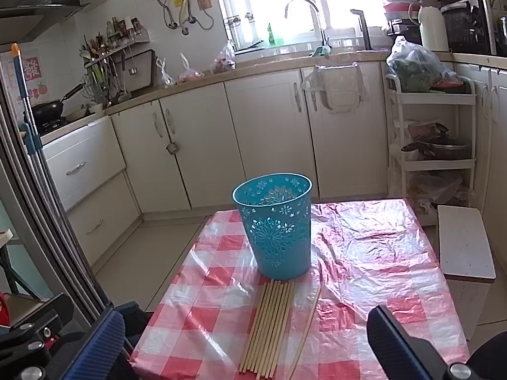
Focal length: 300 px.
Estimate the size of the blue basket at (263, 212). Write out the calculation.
Real size ≈ 19.2 cm
Opposite edges: (272, 174), (272, 279)
Apparent size = 279 - 174 = 105 px
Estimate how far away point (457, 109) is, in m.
1.03
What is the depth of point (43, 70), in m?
1.51
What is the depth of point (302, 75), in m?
1.20
